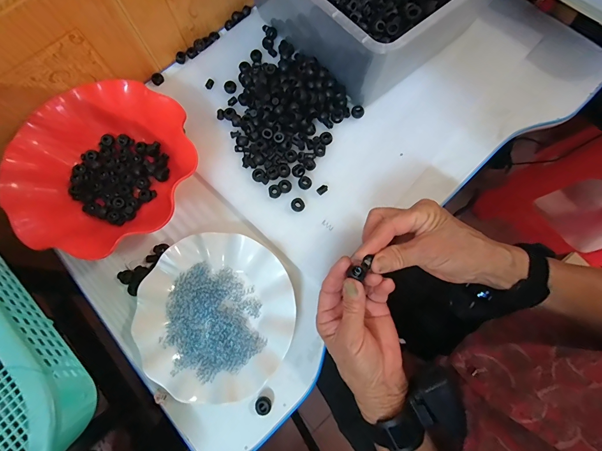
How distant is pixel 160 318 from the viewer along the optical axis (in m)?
0.366

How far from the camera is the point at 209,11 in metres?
0.454

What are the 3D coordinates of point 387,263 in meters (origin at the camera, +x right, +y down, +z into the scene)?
(0.083, 0.036, 0.297)

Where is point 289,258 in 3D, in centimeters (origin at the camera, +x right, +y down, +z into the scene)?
(-1.5, 4.1, 39.0)

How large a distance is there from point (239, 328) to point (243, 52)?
398 millimetres

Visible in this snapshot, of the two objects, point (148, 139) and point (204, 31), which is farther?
point (204, 31)

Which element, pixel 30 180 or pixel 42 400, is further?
pixel 30 180

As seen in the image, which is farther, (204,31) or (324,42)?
(204,31)

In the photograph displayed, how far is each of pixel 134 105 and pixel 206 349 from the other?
12.87 inches

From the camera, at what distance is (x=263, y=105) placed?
16.30 inches

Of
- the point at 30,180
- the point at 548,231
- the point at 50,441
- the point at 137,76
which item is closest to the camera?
the point at 50,441

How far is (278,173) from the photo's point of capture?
40.4cm

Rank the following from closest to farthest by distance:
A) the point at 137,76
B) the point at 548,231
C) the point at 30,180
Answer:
the point at 30,180 < the point at 137,76 < the point at 548,231

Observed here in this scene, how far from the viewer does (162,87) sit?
0.459 meters

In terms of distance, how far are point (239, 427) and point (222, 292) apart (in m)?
0.148

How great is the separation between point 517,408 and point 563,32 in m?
0.559

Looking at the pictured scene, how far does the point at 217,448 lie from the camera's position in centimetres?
34.7

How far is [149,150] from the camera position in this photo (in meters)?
0.418

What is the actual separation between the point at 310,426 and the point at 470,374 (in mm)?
728

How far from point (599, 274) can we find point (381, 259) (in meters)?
0.219

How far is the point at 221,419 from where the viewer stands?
0.355 meters

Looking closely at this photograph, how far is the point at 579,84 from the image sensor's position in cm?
45.5

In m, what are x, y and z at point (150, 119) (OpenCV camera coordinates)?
(-0.209, -0.147, 0.415)
